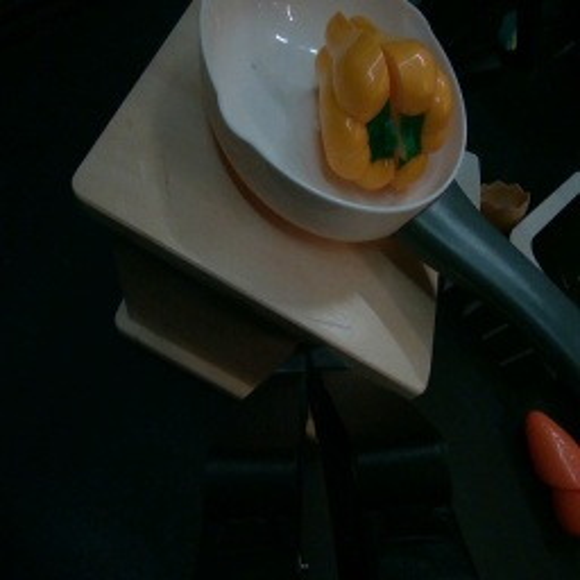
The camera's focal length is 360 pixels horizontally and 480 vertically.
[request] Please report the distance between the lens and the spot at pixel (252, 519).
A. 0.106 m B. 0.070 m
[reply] B. 0.070 m
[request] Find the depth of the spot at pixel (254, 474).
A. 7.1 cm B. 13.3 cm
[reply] A. 7.1 cm
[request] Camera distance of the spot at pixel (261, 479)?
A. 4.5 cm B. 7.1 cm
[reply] B. 7.1 cm
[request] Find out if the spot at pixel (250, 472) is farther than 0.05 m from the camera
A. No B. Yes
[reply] B. Yes
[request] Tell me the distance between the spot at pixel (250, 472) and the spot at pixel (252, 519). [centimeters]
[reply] 0.7 cm
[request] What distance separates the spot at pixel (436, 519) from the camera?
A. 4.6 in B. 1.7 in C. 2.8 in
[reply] C. 2.8 in
